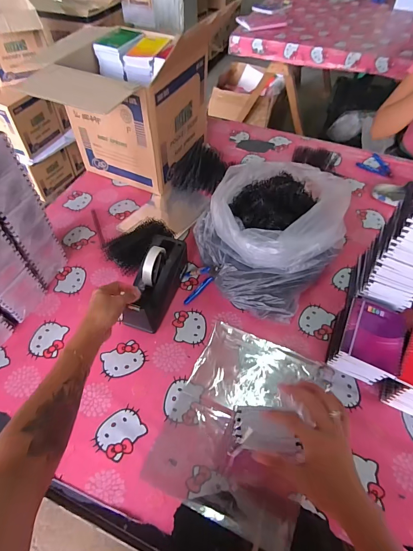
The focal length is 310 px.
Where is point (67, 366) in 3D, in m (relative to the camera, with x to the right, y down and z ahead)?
(-0.202, 0.133, 0.442)

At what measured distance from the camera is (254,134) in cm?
119.8

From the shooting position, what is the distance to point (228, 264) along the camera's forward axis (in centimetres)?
67.4

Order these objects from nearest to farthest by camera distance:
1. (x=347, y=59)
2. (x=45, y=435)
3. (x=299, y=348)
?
(x=45, y=435)
(x=299, y=348)
(x=347, y=59)

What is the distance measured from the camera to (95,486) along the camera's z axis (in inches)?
19.83

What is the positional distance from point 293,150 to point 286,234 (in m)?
0.646

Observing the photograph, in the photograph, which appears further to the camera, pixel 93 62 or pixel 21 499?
pixel 93 62

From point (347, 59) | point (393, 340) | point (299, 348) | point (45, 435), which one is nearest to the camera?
point (45, 435)

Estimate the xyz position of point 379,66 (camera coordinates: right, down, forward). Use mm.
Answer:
(916, -1099, 1742)

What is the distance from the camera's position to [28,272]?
659 mm

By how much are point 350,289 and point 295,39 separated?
1818 millimetres

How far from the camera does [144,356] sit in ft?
2.123

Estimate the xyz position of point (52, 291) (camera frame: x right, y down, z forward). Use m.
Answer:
(-0.373, 0.040, 0.746)

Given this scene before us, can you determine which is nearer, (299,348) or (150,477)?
(150,477)

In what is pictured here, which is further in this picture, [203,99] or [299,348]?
[203,99]

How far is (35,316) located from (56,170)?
1.871 meters

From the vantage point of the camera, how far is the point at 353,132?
7.178 ft

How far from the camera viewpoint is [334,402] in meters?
0.397

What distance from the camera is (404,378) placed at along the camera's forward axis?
550 mm

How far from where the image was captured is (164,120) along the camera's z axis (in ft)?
2.724

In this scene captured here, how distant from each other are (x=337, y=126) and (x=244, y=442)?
2375 millimetres

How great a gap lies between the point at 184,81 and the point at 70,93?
66.0 centimetres

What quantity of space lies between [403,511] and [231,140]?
3.694 feet
